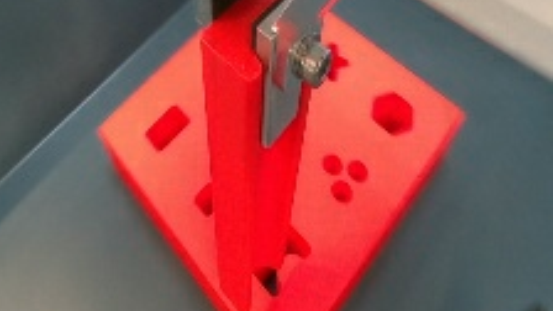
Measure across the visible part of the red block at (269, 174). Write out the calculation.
Physical size ≈ 23.0 cm
Opposite edges: (148, 82), (374, 254)
Size in pixels = √((374 − 148)² + (254 − 82)²) = 284 px
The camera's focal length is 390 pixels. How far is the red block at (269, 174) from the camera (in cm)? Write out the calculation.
Distance from the camera = focal length × physical size ÷ size in pixels = 390 × 23.0 ÷ 284 = 31.6 cm
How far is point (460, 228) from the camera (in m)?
0.332
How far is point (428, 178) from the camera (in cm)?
35.3
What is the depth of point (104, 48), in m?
0.430
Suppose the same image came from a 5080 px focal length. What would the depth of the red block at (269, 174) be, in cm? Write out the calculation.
Distance from the camera = focal length × physical size ÷ size in pixels = 5080 × 23.0 ÷ 284 = 411.4 cm
